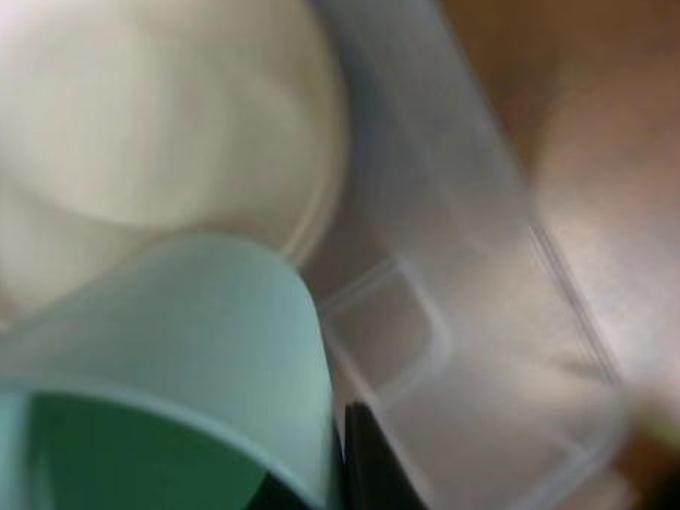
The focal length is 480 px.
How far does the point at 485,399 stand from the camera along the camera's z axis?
1.146 ft

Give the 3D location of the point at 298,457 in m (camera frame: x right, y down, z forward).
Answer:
(-0.006, 0.030, 0.071)

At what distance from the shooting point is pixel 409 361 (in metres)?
0.33

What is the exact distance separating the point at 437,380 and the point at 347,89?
20.7cm

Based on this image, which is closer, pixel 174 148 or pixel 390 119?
pixel 174 148

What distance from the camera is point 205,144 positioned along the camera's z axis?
264mm

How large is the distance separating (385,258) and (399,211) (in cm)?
3.3

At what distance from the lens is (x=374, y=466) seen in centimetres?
6.7

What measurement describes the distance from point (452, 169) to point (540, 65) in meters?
0.10

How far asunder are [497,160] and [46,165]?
0.28m

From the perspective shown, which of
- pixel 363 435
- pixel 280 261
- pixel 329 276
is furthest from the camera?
pixel 329 276

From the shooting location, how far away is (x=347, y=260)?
1.036ft

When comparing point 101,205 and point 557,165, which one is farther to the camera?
point 557,165

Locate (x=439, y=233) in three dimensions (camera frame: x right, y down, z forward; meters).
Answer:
(0.068, -0.015, 0.332)

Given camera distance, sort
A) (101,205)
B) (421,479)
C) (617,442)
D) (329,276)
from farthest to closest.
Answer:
1. (617,442)
2. (421,479)
3. (329,276)
4. (101,205)

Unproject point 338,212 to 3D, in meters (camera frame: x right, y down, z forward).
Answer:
(-0.001, -0.027, 0.312)

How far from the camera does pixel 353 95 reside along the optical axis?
1.020 feet

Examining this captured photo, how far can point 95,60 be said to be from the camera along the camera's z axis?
0.24 meters

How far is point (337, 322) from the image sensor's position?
0.32 m

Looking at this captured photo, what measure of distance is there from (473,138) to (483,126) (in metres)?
0.01

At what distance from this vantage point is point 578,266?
364 mm

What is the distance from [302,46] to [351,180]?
0.342 ft

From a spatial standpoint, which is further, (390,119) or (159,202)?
(390,119)
